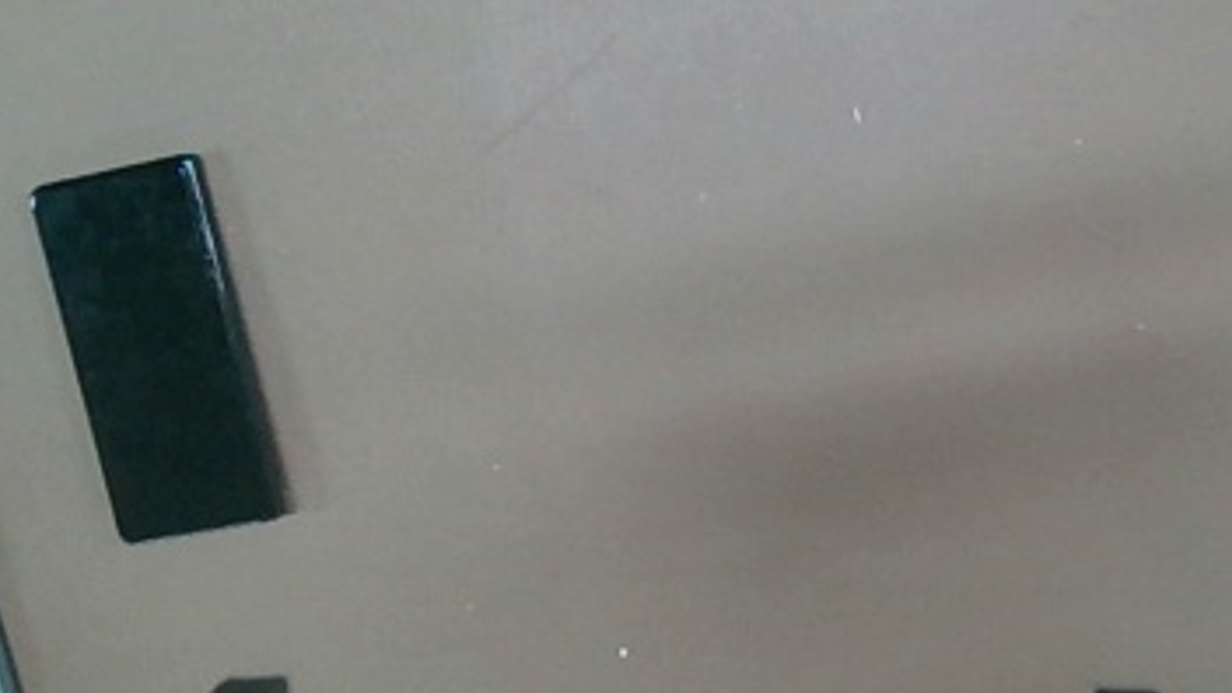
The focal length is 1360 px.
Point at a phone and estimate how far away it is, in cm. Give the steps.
Location: (131, 236)
Opposite edges: (112, 170), (207, 526)
Apparent size = √((207 − 112)² + (526 − 170)²) = 368 px
True size ≈ 15.5 cm
Depth = focal length × true size ÷ apparent size = 1360 × 15.5 ÷ 368 = 57.3 cm
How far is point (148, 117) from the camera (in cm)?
55.8
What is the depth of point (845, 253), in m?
0.56
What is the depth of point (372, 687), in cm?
58.6
